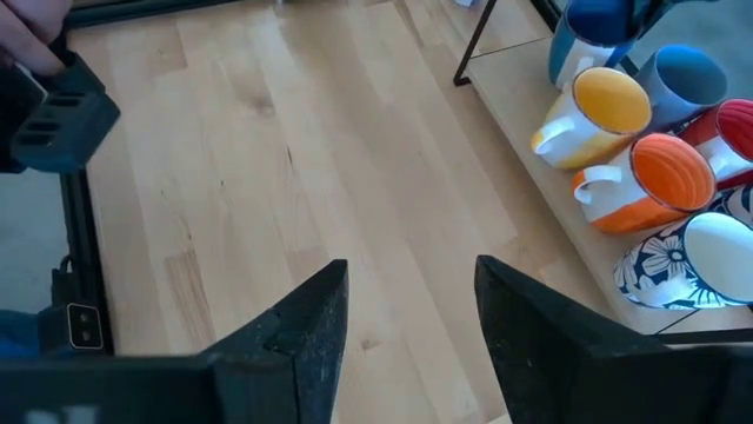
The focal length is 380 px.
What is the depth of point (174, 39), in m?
0.537
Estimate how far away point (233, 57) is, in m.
0.537
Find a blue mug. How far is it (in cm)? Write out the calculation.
Location: (680, 77)
Opposite edges: (659, 50), (692, 118)
Span in the image = √((692 − 659)² + (118 − 50)²) = 76 px
Physical span ≈ 8.9 cm
Distance from the camera = focal length × physical span / span in the image = 380 × 8.9 / 76 = 44.5 cm
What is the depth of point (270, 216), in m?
0.457
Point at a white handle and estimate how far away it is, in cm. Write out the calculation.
Location: (602, 172)
Opposite edges: (574, 195), (614, 166)
Span in the image = √((614 − 574)² + (195 − 166)²) = 49 px
Physical span ≈ 5.3 cm
Distance from the camera = focal length × physical span / span in the image = 380 × 5.3 / 49 = 41.1 cm
